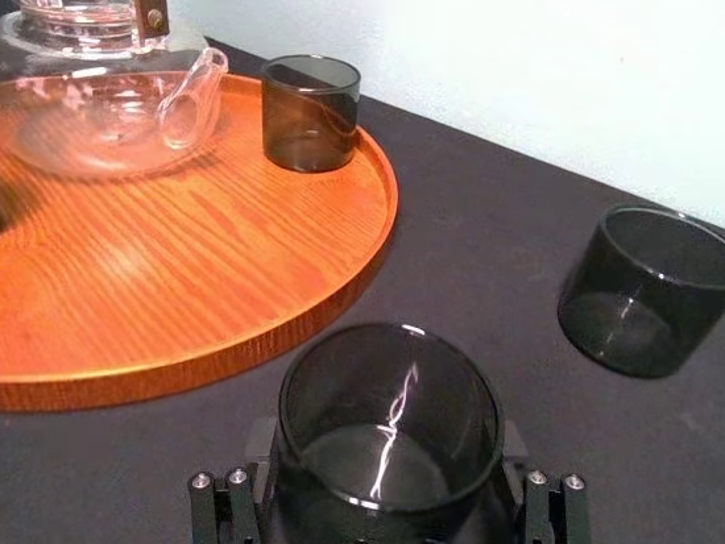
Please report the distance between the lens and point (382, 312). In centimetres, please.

26.8 centimeters

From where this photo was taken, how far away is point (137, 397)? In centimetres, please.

20.7 centimeters

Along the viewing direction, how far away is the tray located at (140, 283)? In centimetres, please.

25.8 centimeters

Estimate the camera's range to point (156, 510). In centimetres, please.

17.6 centimeters

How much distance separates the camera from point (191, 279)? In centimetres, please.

26.4 centimeters

